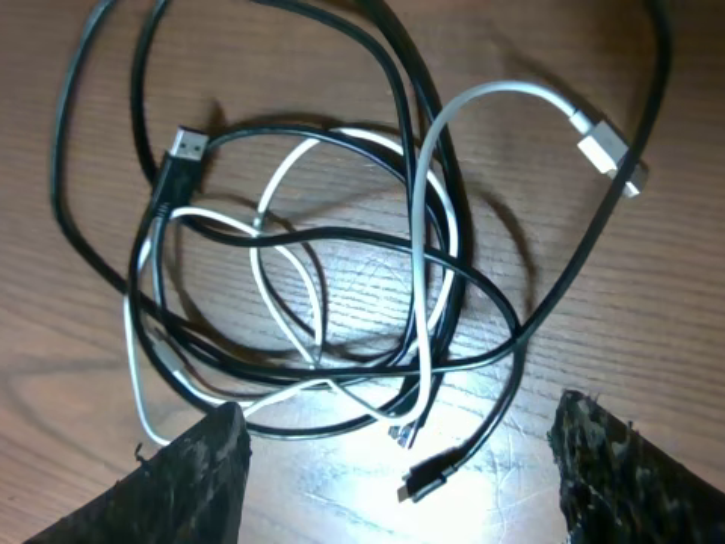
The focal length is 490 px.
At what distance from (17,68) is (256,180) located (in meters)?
0.127

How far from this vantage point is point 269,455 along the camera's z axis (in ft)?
0.816

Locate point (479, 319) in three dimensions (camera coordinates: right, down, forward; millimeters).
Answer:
(48, 19, 197)

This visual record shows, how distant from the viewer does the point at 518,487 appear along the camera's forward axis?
212 millimetres

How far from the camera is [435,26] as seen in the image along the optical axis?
0.567ft

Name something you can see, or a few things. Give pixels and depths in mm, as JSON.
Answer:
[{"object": "small black plug", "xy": [425, 482], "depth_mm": 219}, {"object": "flat black plug", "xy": [189, 147], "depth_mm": 202}, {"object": "white plug", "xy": [604, 148], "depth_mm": 161}]

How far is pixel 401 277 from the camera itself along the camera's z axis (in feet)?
0.663

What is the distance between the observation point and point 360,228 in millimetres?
202

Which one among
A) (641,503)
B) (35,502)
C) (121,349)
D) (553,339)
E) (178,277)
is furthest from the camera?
(35,502)

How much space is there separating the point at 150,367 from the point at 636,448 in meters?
0.241

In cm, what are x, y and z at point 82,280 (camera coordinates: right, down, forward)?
(-14.1, 0.4, 25.4)

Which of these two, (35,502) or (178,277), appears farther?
(35,502)

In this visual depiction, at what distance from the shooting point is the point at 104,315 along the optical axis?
0.256 meters

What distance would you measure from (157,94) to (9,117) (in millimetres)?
84

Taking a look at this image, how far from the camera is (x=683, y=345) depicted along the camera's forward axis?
0.577 feet

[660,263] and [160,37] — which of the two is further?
[160,37]

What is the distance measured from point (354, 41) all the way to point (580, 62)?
0.082 meters

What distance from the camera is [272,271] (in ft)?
0.721
